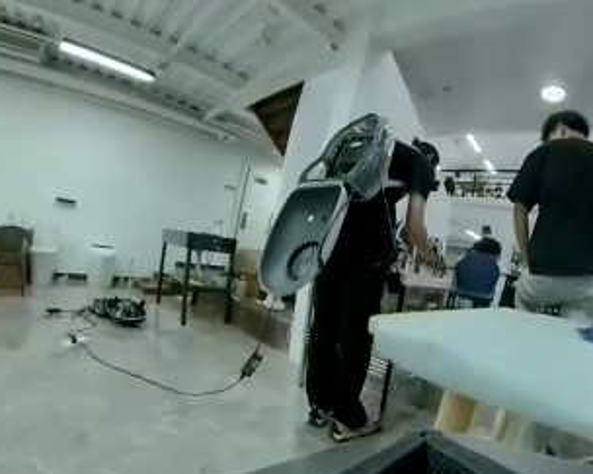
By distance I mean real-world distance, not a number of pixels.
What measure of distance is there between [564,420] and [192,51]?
14.082 feet

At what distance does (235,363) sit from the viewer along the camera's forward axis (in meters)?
1.994

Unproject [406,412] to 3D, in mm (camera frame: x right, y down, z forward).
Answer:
(547, 974, 1365)

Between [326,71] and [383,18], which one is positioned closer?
[383,18]

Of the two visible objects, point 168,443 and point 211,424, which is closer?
point 168,443

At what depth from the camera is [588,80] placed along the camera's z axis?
12.572 feet

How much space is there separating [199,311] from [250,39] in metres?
2.924

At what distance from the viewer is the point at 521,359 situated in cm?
21.0

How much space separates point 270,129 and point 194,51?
1.455 metres

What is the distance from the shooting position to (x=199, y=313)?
11.022 feet

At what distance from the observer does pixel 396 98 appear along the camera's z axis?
3812 mm

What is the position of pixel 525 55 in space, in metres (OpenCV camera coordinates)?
(4.087, -3.945, 4.340)

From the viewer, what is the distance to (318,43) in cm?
264.3

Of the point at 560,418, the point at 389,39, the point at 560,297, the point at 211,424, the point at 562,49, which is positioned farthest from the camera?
the point at 562,49

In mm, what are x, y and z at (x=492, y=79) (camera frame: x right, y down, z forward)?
(4011, -3832, 5388)

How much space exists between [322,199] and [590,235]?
104.4 centimetres

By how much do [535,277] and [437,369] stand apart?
1.042 metres

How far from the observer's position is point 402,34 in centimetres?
205.3

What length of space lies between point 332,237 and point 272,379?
122.0 cm

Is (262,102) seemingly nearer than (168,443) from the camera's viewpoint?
No

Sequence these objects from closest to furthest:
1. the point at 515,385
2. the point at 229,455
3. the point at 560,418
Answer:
the point at 560,418
the point at 515,385
the point at 229,455

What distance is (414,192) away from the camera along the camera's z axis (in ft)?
4.025

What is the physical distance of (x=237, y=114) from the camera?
4.476 metres
